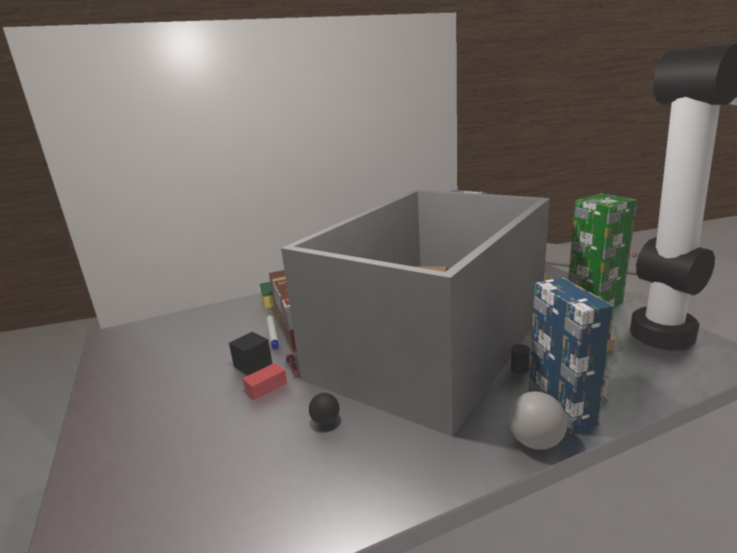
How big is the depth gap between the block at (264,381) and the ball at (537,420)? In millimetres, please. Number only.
173
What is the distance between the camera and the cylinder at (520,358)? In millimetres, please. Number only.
715
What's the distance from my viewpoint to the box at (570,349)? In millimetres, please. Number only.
569
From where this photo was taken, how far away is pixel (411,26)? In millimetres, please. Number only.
1218
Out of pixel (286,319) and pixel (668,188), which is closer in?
pixel (668,188)
